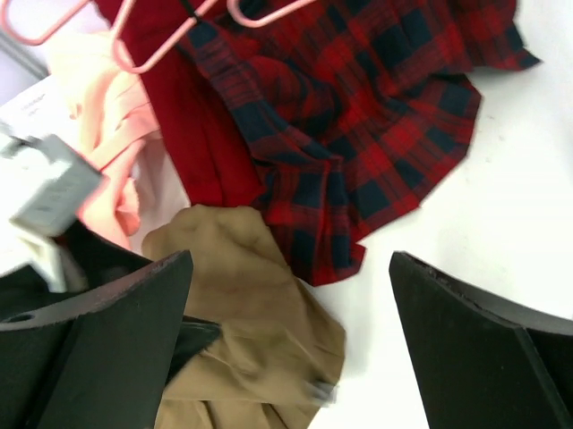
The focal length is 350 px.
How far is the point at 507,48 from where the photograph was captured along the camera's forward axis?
43.1 centimetres

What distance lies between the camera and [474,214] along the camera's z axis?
0.454 metres

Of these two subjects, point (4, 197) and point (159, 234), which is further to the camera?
point (159, 234)

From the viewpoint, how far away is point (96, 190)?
0.180m

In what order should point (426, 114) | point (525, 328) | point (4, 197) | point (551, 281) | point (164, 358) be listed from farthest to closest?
point (426, 114), point (551, 281), point (4, 197), point (164, 358), point (525, 328)

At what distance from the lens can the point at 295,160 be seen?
407 mm

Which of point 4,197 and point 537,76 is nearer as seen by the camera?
point 4,197

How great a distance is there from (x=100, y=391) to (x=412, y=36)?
1.569 ft

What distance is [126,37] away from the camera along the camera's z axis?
0.995 feet

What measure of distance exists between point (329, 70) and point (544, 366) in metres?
0.462

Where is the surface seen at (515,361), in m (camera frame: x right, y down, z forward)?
(0.047, 0.028, 0.069)

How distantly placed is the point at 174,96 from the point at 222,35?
0.361 feet

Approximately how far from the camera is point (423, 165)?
0.481 meters

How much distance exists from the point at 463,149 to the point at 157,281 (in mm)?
491

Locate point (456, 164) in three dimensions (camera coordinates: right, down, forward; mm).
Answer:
(238, -86, 480)

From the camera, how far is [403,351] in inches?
16.39

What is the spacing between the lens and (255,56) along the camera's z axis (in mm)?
303

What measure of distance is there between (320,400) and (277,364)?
0.068 metres

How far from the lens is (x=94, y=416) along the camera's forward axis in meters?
0.081

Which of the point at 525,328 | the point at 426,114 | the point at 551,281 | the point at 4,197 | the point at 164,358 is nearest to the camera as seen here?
the point at 525,328

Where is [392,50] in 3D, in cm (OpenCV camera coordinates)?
(13.5, -22.6, 43.5)

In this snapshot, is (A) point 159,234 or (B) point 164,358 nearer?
(B) point 164,358

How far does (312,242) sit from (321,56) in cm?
24.6
